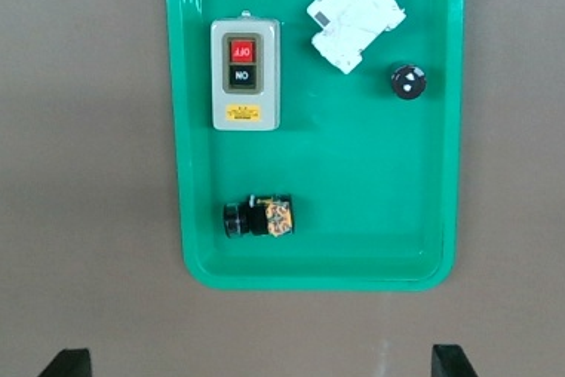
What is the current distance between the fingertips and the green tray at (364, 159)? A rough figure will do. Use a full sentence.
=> The gap from the gripper tips to the green tray at (364, 159) is around 407mm.
